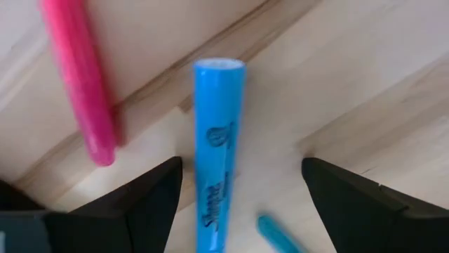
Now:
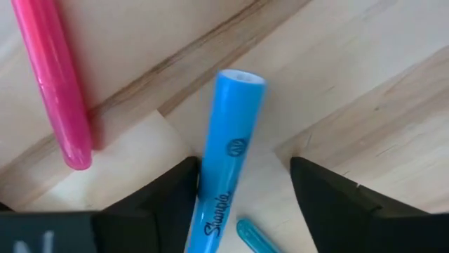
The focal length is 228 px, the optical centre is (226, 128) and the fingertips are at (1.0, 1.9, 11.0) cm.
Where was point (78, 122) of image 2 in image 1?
[101, 118]
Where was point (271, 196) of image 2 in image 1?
[291, 193]
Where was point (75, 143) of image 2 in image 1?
[99, 139]
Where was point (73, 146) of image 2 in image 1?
[97, 142]
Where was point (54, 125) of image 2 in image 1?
[79, 121]
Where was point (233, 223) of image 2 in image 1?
[253, 218]
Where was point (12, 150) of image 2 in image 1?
[41, 147]
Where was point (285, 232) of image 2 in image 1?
[306, 230]
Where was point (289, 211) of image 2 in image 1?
[309, 208]
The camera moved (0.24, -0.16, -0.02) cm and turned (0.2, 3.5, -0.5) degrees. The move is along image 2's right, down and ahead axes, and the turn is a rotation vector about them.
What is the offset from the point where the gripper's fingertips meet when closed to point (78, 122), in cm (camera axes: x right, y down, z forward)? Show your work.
Match in image 1: (101, 118)
Lens distortion: small
Without the rotation = (101, 118) rotated by (-0.2, -3.5, 0.5) degrees = (82, 117)
Disparity in y = 117 − 122 = -5 px, too small to triangulate
Depth ≈ 9.0 cm
Right of the camera = (x − centre x) × depth ÷ focal length = (78 − 226) × 9.0 ÷ 228 = -5.8 cm
Down from the camera = (y − centre y) × depth ÷ focal length = (122 − 128) × 9.0 ÷ 228 = -0.2 cm
Offset = (right, down, depth) − fingertips = (-5.8, -0.2, 9.0) − (1.0, 1.9, 11.0) = (-6.8, -2.1, -2.0) cm
Between the fingers? no
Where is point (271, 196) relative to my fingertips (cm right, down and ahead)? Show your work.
Match in image 1: (291, 193)
Lens distortion: small
Without the rotation = (291, 193) rotated by (-0.2, -3.5, 0.5) degrees = (276, 193)
Disparity in x = 276 − 271 = 5 px, too small to triangulate
Depth ≈ 11.9 cm
Right of the camera = (x − centre x) × depth ÷ focal length = (271 − 226) × 11.9 ÷ 228 = 2.3 cm
Down from the camera = (y − centre y) × depth ÷ focal length = (196 − 128) × 11.9 ÷ 228 = 3.5 cm
Offset = (right, down, depth) − fingertips = (2.3, 3.5, 11.9) − (1.0, 1.9, 11.0) = (1.3, 1.6, 0.9) cm
Between the fingers? no
